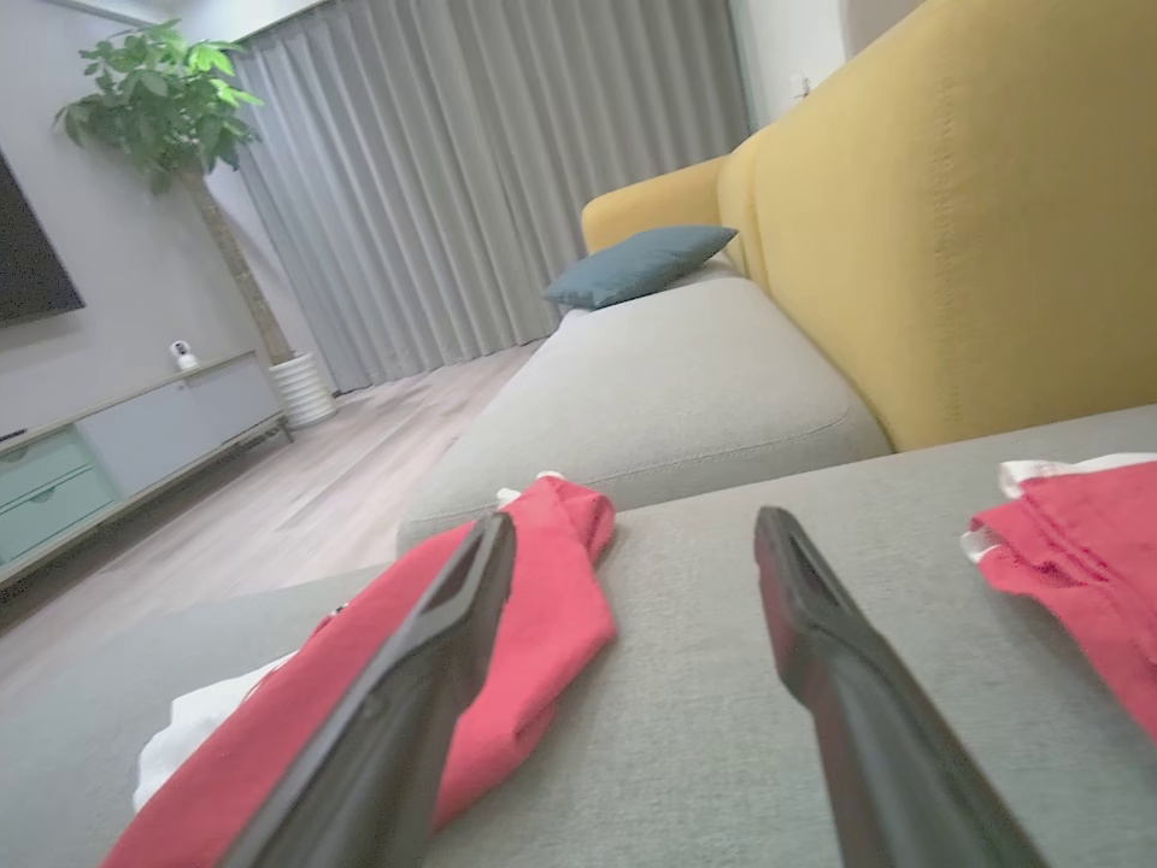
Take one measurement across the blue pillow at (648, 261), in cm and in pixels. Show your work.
Actual size: about 52.8 cm
Edges: (558, 303), (725, 227)
Apparent size = sqrt((725 - 558)^2 + (303 - 227)^2) = 183 px
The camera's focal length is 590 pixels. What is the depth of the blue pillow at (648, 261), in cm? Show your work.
Distance from the camera = focal length * actual size / apparent size = 590 * 52.8 / 183 = 170.2 cm
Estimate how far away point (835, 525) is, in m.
0.335
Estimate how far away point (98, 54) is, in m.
2.473
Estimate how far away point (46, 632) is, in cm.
161.8
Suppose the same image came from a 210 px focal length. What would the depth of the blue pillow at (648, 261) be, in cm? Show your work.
Distance from the camera = focal length * actual size / apparent size = 210 * 52.8 / 183 = 60.6 cm
